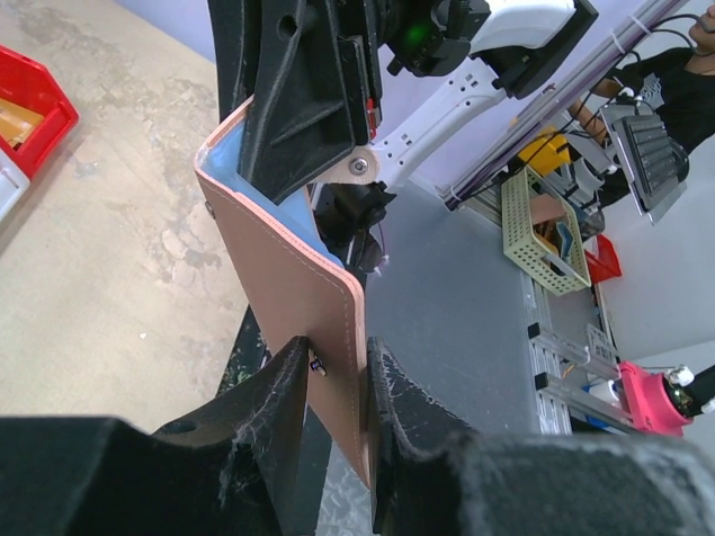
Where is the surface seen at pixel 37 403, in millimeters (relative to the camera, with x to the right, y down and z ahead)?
(-291, 123, 396)

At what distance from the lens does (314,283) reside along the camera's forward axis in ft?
0.406

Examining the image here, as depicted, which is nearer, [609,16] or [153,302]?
[153,302]

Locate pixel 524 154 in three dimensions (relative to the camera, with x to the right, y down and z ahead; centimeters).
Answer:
(41.6, -28.2, 108.5)

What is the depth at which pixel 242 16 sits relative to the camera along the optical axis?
0.178 metres

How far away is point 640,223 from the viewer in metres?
3.175

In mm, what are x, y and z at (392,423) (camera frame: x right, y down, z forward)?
(6, 28, 77)

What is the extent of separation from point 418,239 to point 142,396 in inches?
21.75

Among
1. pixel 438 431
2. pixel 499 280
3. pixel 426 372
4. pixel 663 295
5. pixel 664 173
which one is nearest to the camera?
pixel 438 431

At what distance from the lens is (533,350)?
86.0 cm

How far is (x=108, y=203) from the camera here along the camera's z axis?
0.537 m

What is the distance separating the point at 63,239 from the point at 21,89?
0.186 meters

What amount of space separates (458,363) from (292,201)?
1.935ft

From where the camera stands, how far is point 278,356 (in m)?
0.122

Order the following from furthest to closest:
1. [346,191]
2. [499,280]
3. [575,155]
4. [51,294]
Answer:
[575,155] → [499,280] → [346,191] → [51,294]

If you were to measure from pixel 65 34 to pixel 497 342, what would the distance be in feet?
2.795

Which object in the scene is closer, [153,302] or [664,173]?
[153,302]

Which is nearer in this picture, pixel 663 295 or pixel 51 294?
pixel 51 294

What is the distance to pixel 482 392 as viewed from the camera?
0.720 metres

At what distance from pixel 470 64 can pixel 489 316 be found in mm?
478

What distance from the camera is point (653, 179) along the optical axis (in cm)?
68.3

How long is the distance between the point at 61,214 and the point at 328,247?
0.351 metres

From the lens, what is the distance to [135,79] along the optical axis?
66.6cm
